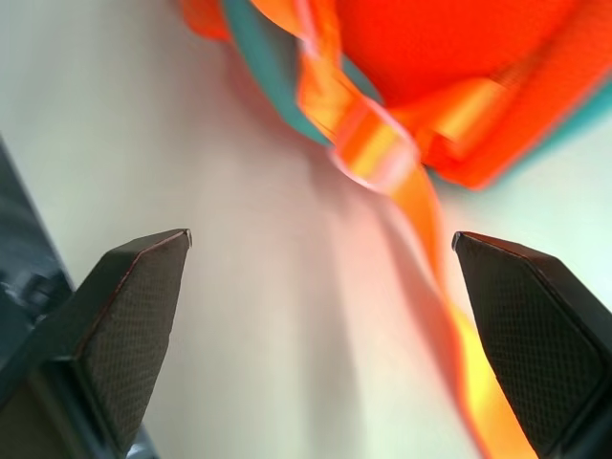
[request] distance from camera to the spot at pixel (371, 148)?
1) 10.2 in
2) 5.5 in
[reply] 2) 5.5 in
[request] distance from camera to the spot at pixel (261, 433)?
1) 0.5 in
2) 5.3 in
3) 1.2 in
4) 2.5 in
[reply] 2) 5.3 in
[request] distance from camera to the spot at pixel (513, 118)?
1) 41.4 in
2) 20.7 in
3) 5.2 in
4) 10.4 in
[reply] 3) 5.2 in
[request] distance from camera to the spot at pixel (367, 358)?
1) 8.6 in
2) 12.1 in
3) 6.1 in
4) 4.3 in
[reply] 3) 6.1 in
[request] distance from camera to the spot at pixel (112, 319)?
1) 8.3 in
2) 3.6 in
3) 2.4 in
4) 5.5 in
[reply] 3) 2.4 in
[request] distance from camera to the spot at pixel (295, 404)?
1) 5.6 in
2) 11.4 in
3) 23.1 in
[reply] 1) 5.6 in
